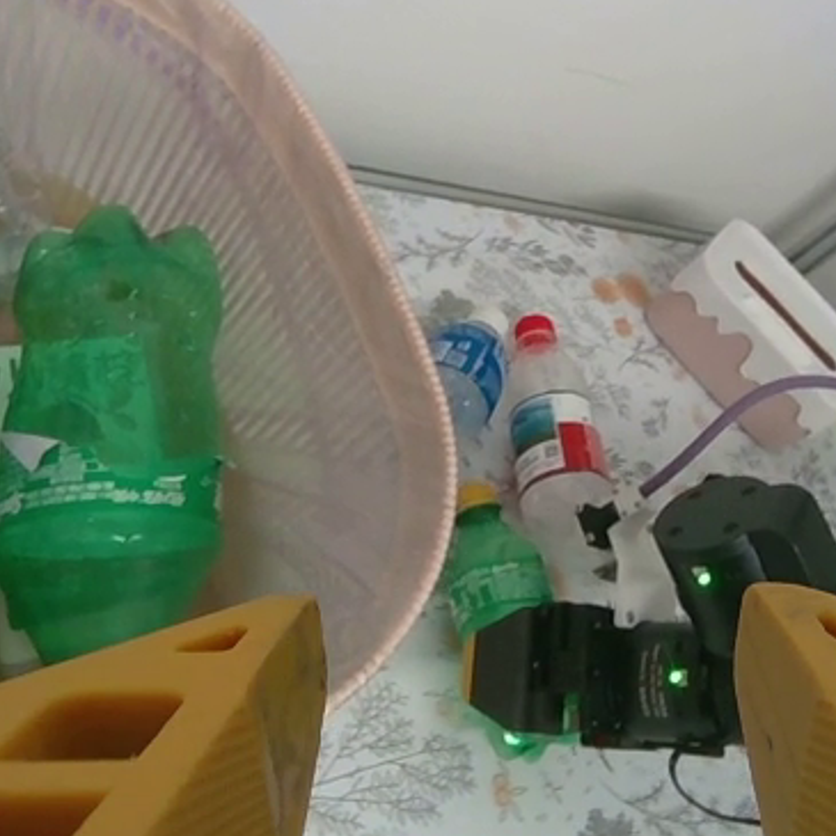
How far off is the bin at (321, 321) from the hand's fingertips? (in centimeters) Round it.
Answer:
19 centimetres
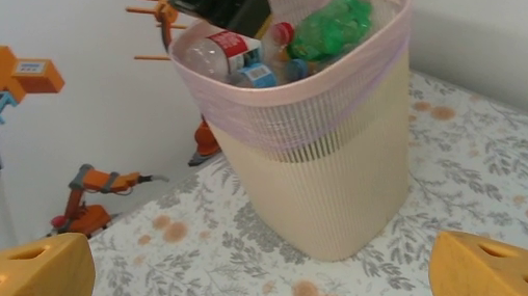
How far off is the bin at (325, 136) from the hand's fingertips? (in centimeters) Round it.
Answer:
32 centimetres
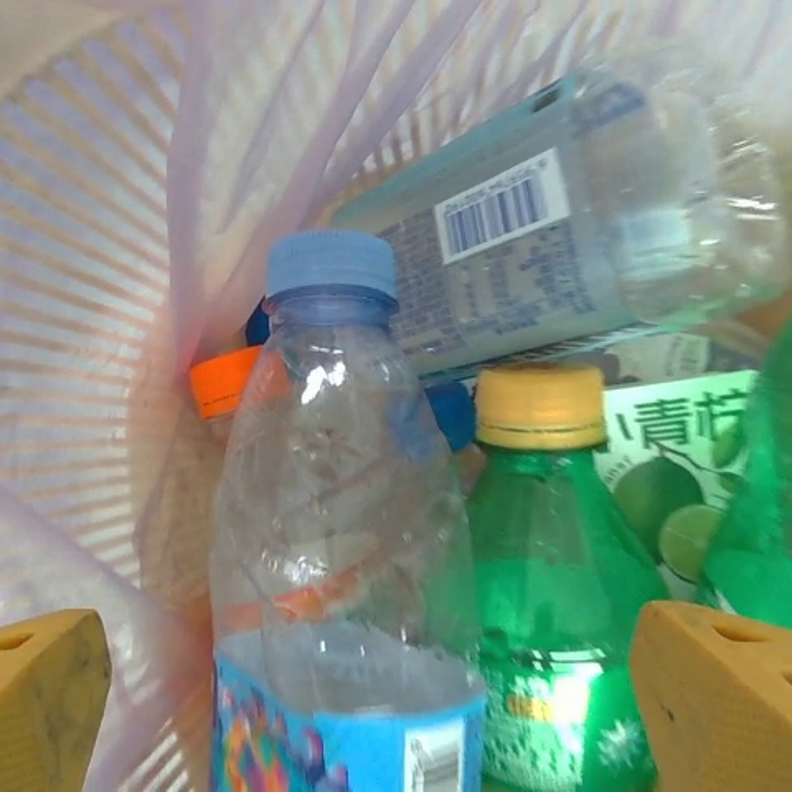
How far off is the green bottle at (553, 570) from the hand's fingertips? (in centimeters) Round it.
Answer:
7 centimetres
